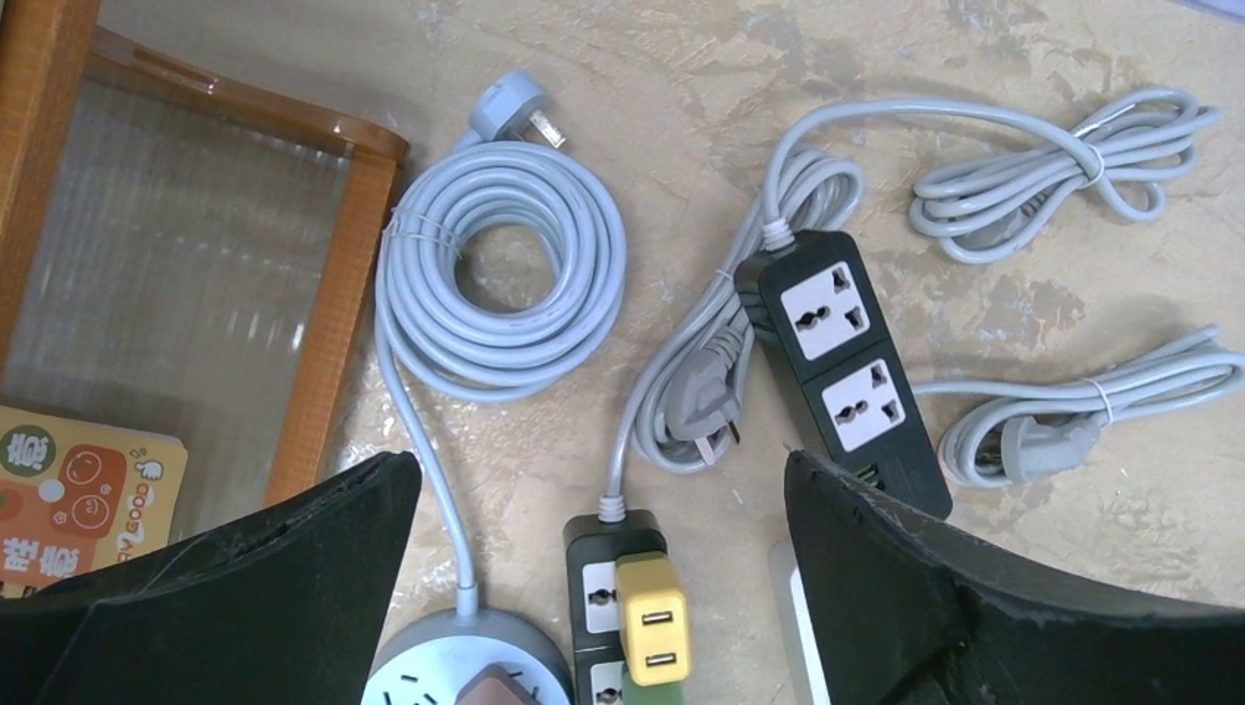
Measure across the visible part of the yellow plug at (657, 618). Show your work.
True size ≈ 2.8 cm
Edge pixels: (619, 622), (686, 615)
Size in pixels = √((686 − 619)² + (622 − 615)²) = 67 px
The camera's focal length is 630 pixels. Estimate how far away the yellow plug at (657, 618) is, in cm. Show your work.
Distance from the camera = focal length × true size ÷ size in pixels = 630 × 2.8 ÷ 67 = 26.3 cm
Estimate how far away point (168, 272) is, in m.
0.29
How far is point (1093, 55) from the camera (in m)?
0.35
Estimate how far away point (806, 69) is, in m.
0.33
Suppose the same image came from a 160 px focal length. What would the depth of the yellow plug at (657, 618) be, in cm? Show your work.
Distance from the camera = focal length × true size ÷ size in pixels = 160 × 2.8 ÷ 67 = 6.7 cm
